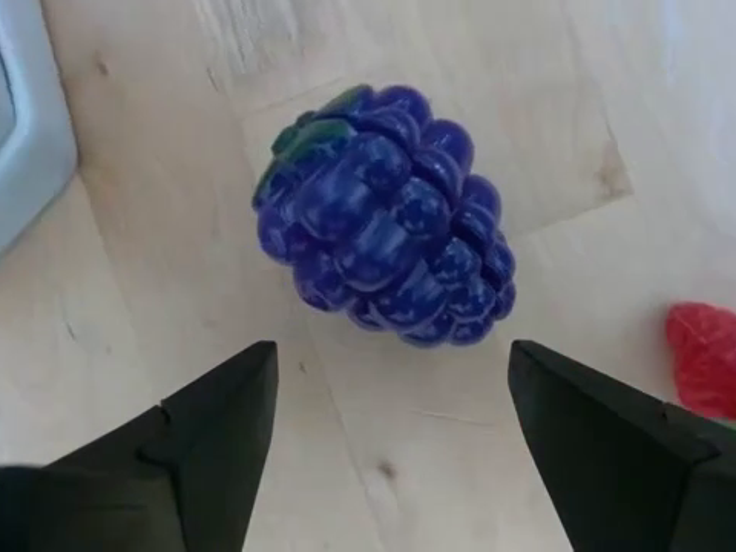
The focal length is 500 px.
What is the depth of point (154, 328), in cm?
14.0
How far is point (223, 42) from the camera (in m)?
0.137
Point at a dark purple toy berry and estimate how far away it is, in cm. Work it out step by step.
Location: (381, 213)
Endpoints: (324, 107), (441, 342)
Size in pixels = √((441 − 324)² + (342 − 107)²) = 263 px
True size ≈ 5.6 cm
Distance from the camera = focal length × true size ÷ size in pixels = 500 × 5.6 ÷ 263 = 10.6 cm
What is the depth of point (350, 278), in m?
0.098
